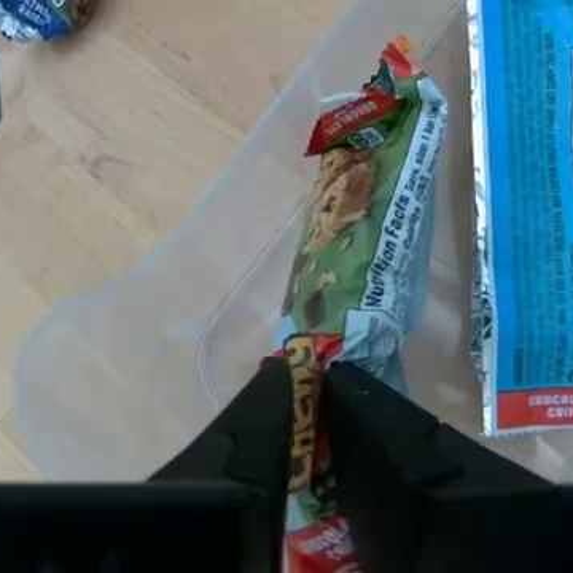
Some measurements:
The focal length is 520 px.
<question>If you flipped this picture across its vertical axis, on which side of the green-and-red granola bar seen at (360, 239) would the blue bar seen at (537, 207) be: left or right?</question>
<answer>left</answer>
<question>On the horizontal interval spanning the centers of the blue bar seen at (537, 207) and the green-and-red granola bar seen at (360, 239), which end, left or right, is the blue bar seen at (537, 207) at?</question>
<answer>right</answer>
